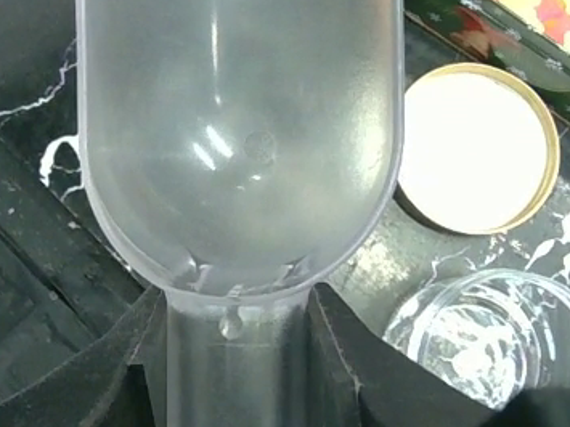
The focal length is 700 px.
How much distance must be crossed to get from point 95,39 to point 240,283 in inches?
2.01

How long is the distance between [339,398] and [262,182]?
43 millimetres

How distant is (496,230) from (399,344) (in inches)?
2.87

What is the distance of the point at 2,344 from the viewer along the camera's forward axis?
1.058 ft

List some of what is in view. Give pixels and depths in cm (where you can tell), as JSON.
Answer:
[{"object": "little clear round jar", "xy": [501, 339]}, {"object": "round white lid", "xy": [476, 148], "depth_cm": 35.4}]

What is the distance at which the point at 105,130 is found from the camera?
0.396 ft

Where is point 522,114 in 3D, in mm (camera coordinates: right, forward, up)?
(120, 357, 50)

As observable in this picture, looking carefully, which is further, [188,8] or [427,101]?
[427,101]

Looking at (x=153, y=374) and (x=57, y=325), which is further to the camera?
(x=57, y=325)

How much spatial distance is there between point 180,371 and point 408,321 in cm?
24.2

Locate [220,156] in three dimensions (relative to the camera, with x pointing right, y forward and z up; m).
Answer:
(-0.011, 0.117, 0.010)

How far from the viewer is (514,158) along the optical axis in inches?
13.98

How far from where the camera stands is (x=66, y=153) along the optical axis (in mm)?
333

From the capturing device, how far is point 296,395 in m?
0.12

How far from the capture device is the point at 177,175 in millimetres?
117

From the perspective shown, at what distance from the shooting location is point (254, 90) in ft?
0.39

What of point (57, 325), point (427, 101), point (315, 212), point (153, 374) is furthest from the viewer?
point (427, 101)

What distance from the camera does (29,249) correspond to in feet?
1.09
